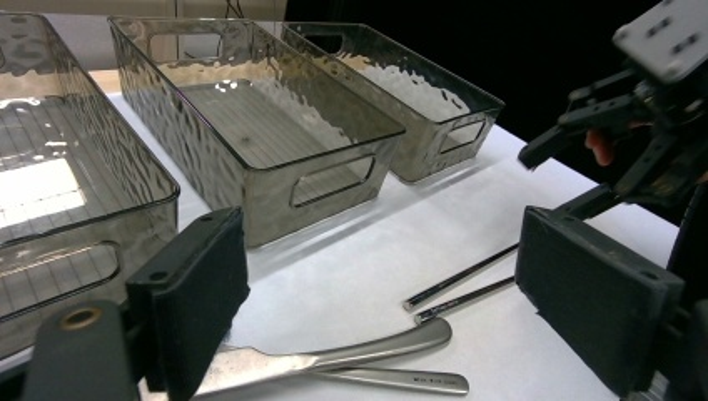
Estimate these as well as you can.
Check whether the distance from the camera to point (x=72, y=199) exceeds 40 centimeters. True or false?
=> false
